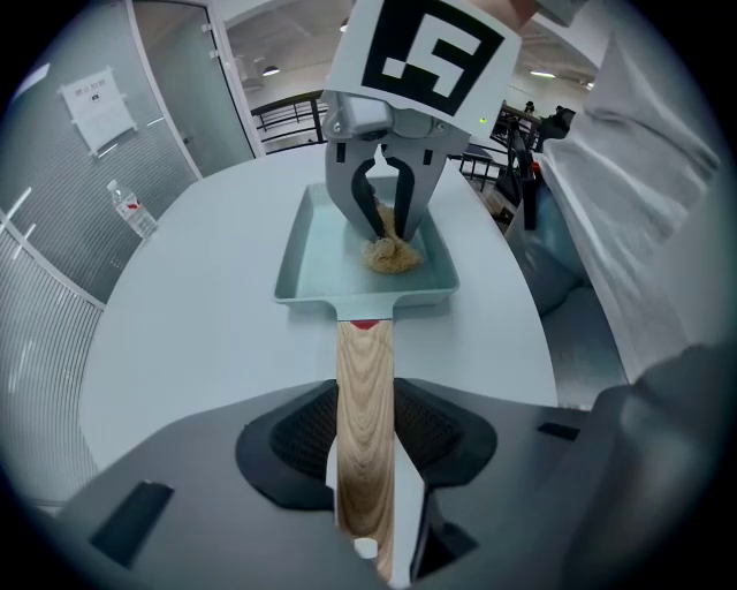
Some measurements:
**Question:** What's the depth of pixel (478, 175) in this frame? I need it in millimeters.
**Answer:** Around 1247mm.

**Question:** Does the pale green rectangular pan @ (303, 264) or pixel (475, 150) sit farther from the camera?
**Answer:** Looks like pixel (475, 150).

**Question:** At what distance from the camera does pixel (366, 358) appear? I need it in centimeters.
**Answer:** The camera is 10.6cm from pixel (366, 358).

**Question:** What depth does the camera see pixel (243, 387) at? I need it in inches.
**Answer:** I'd say 4.8in.

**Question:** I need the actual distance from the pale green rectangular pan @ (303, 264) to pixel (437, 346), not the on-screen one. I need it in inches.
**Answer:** Roughly 6.2in in a straight line.

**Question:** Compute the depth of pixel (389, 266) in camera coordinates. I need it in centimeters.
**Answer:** I'd say 17.2cm.

